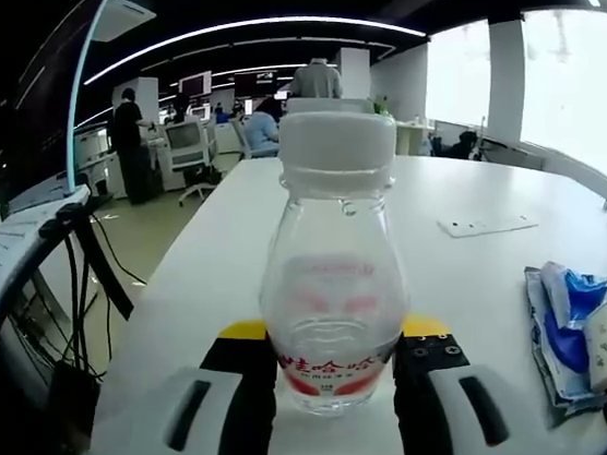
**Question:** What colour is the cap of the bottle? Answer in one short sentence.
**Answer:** The bottle's cap is white.

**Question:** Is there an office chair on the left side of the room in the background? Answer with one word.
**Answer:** Yes

**Question:** What distance is pixel (454,154) from the camera at?
**Answer:** Approximately 200.9 centimeters.

**Question:** Is the flat white card at (487,224) more remote from the camera than the spot at (479,279)? (yes/no)
**Answer:** yes

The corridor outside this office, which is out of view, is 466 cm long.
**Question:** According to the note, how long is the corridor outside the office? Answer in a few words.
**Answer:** 466 cm long

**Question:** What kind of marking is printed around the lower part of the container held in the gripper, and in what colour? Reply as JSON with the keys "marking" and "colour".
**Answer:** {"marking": "Chinese characters", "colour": "red"}

**Question:** Depth estimate for the bottle at (333,279), please.
**Answer:** Estimated at 6.3 centimeters.

